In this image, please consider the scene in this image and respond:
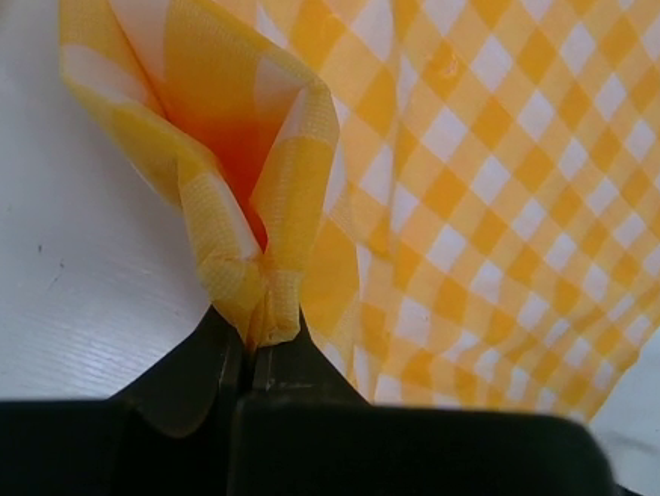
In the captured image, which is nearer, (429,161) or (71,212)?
(71,212)

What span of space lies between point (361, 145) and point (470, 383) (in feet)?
0.662

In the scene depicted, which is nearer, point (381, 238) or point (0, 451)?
point (0, 451)

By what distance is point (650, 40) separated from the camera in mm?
404

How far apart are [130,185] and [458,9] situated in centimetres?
19.1

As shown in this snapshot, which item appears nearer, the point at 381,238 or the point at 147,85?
the point at 147,85

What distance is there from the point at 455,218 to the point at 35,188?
0.237 m

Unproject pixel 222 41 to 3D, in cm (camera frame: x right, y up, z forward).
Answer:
(-2.8, 5.5, 15.4)

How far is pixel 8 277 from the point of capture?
0.237 metres

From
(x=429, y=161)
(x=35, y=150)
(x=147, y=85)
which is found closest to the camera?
(x=147, y=85)

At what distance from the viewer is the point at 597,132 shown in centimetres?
41.0

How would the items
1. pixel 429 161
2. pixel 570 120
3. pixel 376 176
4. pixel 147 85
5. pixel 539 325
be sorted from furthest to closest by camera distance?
pixel 539 325 → pixel 570 120 → pixel 429 161 → pixel 376 176 → pixel 147 85

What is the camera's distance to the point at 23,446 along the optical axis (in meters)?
0.031

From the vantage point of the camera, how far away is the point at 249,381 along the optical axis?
8.9 cm

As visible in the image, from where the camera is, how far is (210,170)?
0.137 metres

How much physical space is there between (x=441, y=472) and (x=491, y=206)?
1.189ft

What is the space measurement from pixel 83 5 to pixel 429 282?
0.253 m

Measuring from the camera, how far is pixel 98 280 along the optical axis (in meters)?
0.260

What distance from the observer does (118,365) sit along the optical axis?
0.280 meters

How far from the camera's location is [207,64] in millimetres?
160

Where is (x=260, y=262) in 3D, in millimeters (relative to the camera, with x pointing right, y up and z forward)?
(-14, -3, 118)

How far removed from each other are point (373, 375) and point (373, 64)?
177 mm

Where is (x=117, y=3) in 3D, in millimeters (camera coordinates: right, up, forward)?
(-66, 75, 176)
